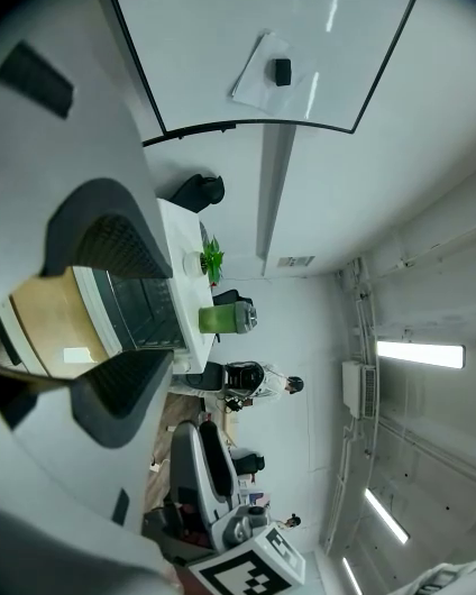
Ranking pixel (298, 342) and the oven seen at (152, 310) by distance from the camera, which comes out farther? pixel (298, 342)
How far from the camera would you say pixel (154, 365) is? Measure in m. 0.09 m
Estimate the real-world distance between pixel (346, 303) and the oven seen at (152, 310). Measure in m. 3.75 m
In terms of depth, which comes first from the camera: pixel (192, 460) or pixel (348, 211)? pixel (192, 460)
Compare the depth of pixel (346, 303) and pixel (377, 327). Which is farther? pixel (346, 303)
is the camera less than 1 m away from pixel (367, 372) no
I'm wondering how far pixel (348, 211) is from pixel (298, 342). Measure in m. 2.51 m
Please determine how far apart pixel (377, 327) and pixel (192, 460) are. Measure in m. 3.18 m
